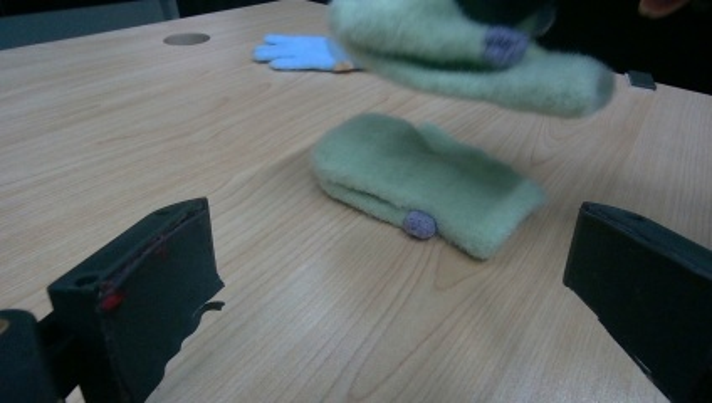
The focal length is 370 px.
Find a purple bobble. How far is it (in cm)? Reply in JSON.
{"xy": [418, 222], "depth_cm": 17.3}
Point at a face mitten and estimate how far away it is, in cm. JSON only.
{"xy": [422, 180], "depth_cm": 18.3}
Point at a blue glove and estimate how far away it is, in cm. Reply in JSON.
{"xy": [293, 52], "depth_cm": 36.3}
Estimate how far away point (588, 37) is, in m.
0.42
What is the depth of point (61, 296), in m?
0.05
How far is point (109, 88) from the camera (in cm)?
30.1
